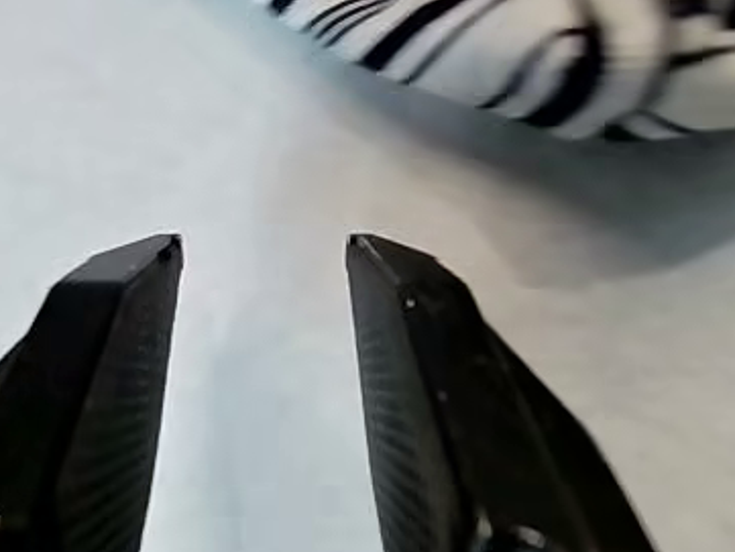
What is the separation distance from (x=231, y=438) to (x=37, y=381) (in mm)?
59

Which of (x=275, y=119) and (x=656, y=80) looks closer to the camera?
(x=656, y=80)

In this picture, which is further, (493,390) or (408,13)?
(408,13)

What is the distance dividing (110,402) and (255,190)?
0.069 m

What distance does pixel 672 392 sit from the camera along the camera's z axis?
0.314ft

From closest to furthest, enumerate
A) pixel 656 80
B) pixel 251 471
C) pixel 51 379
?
pixel 51 379, pixel 656 80, pixel 251 471

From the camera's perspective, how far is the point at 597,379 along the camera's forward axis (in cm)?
9.9

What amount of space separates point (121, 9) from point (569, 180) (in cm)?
12.0

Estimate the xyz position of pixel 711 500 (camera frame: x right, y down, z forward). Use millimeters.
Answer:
(45, 29, 92)

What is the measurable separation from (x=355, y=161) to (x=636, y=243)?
0.164 feet

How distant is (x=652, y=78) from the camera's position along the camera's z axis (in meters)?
0.085

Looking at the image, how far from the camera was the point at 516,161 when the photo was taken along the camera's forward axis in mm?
109

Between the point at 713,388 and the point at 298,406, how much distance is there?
6.3cm

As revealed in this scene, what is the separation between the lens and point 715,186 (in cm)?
9.8

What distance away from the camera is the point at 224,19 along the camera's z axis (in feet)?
0.449

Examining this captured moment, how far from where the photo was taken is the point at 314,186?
12.2cm

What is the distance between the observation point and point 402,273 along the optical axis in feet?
0.280

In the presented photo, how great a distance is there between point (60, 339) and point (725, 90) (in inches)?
3.48

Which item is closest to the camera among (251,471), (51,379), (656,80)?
(51,379)

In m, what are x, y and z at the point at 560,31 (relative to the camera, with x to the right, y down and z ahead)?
(0.026, -0.033, 0.085)

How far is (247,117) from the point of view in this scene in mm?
130

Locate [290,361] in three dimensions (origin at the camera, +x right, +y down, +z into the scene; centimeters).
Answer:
(-1.5, 1.6, 11.5)

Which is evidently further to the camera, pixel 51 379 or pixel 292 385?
pixel 292 385
